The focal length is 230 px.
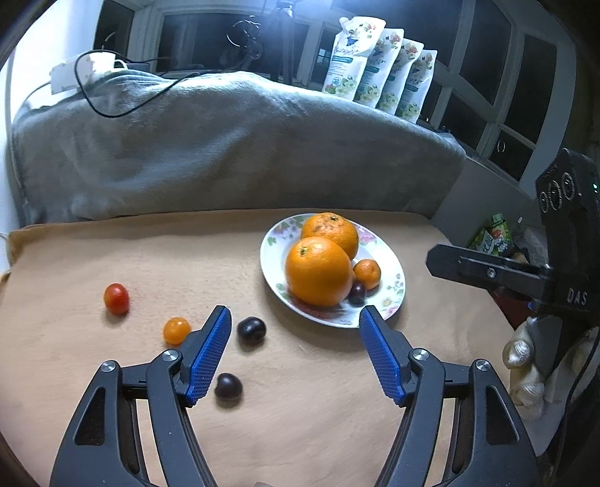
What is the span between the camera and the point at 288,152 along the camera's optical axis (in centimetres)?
27.3

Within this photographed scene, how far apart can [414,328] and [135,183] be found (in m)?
0.39

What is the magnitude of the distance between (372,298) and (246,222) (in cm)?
19.2

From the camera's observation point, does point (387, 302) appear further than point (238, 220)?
No

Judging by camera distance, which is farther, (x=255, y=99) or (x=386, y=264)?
(x=386, y=264)

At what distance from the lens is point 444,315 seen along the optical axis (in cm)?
26.6

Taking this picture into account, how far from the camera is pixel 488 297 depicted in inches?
12.32

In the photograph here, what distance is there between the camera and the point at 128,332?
17.1cm

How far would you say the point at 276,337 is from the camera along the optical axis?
211 millimetres

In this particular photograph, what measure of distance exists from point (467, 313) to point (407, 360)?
12.21 inches

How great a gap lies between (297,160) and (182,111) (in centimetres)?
16.0

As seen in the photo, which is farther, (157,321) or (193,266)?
(193,266)

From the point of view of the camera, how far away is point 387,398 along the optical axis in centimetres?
17.5

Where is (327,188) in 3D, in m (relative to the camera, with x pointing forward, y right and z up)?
(0.338, 0.048, 0.091)

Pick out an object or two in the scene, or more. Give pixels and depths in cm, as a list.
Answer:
- loose dark grape [252, 329]: 19.4 cm
- plate [394, 262]: 28.6 cm
- beige cloth [113, 244]: 23.5 cm

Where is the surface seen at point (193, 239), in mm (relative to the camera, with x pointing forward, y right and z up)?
(277, -132, 11)

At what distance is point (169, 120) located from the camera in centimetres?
20.3

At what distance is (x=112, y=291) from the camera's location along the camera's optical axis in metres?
0.17
